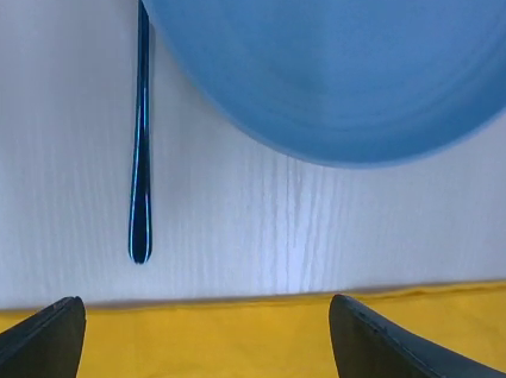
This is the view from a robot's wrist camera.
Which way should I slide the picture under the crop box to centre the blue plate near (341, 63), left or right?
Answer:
Left
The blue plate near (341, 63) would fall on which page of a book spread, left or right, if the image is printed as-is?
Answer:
Right
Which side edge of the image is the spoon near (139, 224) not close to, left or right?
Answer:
Right
